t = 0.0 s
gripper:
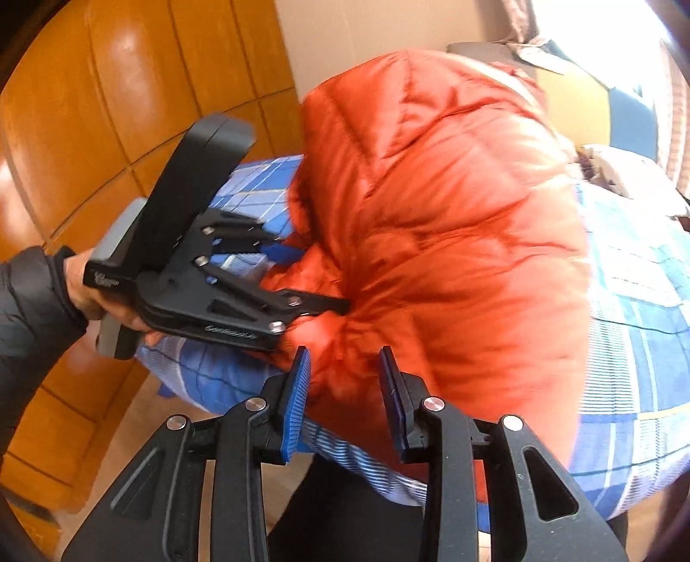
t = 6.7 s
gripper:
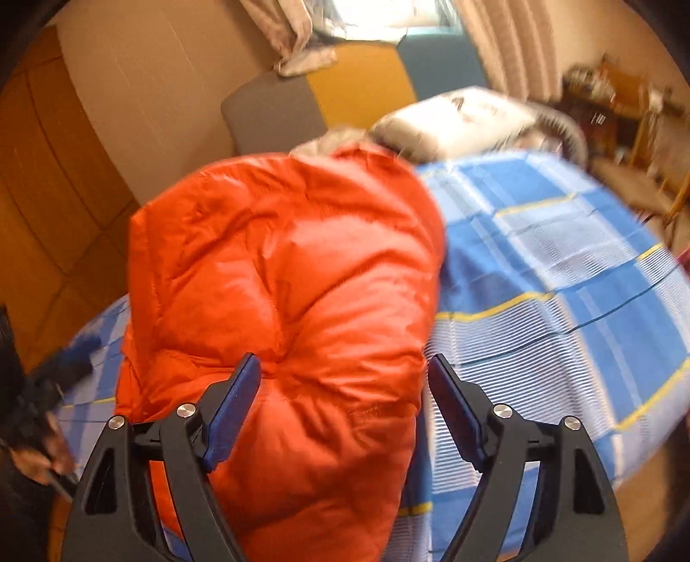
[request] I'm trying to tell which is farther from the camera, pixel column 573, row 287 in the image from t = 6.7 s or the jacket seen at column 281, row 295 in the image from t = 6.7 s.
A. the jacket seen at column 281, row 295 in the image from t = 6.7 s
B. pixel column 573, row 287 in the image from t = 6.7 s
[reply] B
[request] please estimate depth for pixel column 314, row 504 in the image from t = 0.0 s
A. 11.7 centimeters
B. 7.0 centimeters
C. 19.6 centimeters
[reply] C
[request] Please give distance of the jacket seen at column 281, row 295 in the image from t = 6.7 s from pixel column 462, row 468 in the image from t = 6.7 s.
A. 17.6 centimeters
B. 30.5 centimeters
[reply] A
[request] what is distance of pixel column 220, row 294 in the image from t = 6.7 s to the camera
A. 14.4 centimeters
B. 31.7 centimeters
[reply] A
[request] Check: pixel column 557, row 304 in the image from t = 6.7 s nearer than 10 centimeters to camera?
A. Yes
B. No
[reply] B
